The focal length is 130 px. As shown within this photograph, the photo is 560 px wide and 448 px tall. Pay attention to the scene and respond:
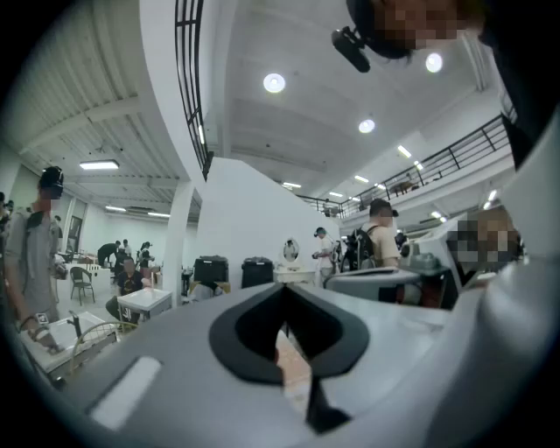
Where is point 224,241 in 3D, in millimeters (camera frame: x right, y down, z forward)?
(-1250, 504, 2798)

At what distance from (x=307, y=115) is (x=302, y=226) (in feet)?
13.568

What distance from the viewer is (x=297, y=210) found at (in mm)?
3740

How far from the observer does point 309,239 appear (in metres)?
3.635

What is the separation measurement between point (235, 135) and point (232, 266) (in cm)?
535.8

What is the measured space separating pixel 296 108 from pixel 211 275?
5.546 meters

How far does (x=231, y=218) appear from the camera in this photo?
2.988 meters

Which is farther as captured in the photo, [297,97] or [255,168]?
[255,168]

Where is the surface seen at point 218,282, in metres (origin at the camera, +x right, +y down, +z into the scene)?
(-1.008, 1.039, 1.908)

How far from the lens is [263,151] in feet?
19.804

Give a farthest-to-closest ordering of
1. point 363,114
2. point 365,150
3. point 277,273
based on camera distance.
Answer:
point 365,150 → point 363,114 → point 277,273

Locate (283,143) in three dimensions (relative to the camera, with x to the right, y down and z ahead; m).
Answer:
(0.132, -3.451, 5.509)

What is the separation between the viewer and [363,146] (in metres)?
5.130

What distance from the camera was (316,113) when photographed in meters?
4.006

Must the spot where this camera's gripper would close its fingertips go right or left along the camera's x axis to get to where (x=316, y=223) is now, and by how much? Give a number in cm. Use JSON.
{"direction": "right", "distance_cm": 107.8}

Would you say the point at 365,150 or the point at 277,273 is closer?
the point at 277,273

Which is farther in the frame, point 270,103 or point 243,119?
point 243,119

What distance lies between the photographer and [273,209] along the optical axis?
3451mm

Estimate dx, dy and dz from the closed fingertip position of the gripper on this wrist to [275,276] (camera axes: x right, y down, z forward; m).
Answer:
(-0.112, 1.153, 2.511)

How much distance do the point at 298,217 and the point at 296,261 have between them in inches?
47.77

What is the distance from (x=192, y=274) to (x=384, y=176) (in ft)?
34.933

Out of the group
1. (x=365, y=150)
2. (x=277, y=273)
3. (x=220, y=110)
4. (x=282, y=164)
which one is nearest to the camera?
(x=277, y=273)

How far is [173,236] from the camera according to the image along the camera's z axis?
1726 mm

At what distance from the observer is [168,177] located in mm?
2207

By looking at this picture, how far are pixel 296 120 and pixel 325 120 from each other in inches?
45.47

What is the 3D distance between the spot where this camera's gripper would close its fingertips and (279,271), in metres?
2.880

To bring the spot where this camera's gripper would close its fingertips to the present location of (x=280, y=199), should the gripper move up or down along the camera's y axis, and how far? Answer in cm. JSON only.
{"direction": "up", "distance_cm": 57.4}
